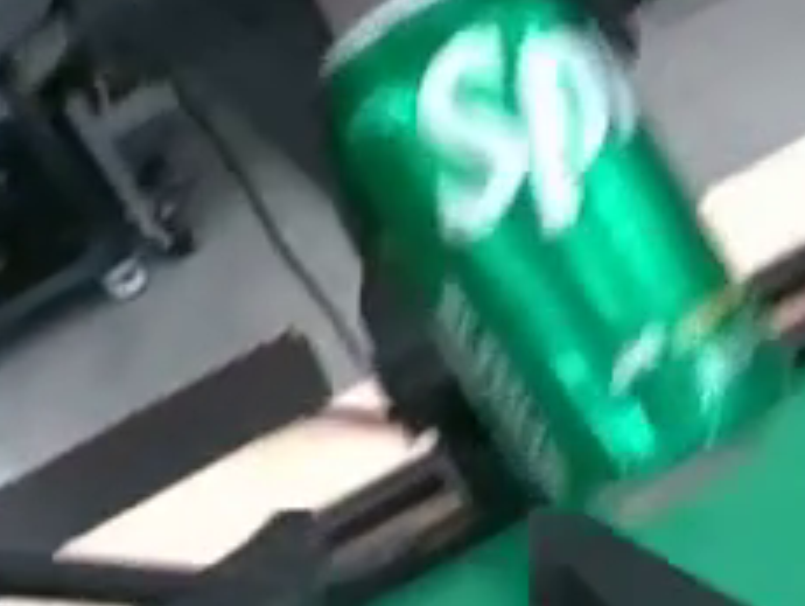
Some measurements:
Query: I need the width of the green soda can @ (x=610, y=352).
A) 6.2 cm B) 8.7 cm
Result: A) 6.2 cm
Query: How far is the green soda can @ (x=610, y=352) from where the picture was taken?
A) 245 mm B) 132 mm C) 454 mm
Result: A) 245 mm
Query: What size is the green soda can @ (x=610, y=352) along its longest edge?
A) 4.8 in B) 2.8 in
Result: A) 4.8 in
